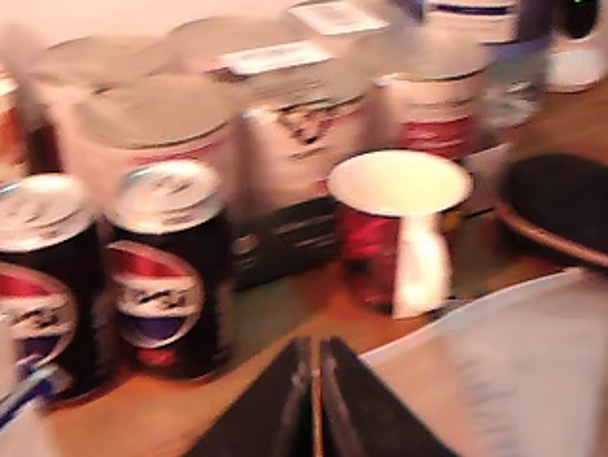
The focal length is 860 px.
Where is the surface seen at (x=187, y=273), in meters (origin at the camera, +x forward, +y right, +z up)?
(0.456, -0.061, -0.024)

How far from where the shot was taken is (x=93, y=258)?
45.2 centimetres

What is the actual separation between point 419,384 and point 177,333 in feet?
0.456

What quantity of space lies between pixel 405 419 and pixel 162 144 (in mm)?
410

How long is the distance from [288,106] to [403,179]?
0.090 metres

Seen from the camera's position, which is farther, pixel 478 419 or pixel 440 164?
pixel 440 164

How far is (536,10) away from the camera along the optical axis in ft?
2.403

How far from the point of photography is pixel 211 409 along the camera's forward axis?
484mm

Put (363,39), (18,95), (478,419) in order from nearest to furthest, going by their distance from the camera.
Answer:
(478,419) < (18,95) < (363,39)

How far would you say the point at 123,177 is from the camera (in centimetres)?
47.0

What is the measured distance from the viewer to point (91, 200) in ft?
1.496

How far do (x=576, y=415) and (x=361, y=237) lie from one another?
0.504 ft

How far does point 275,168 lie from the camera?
561 mm

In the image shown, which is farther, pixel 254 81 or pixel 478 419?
pixel 254 81

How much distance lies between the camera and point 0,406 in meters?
0.320

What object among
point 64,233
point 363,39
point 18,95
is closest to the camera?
point 64,233

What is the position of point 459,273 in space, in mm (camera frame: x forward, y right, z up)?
(596, 106, -30)

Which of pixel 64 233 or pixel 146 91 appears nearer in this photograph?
pixel 64 233

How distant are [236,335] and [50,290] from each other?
13.5cm

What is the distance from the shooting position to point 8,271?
43.2cm

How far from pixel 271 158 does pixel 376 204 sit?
0.244 ft

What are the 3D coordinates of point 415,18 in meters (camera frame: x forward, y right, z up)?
(0.744, 0.096, 0.182)

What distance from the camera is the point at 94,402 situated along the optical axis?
489 millimetres
